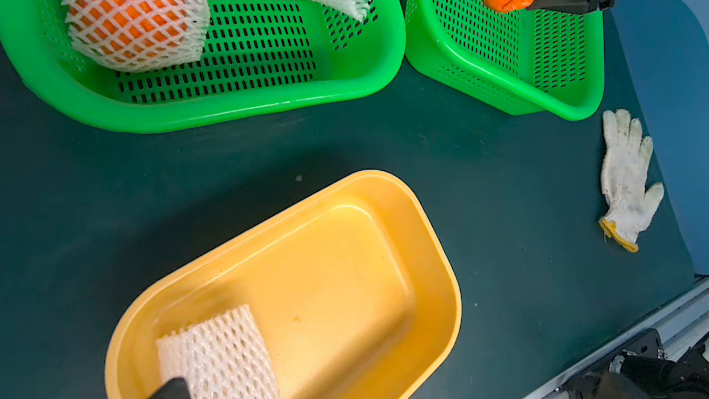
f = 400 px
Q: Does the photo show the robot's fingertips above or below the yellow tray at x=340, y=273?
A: Below.
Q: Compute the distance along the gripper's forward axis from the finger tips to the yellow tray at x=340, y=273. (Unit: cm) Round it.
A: 22 cm.
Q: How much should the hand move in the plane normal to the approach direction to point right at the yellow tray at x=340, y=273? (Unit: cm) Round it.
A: 5 cm to the left and 17 cm down.
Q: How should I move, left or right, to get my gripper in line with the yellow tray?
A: Left.
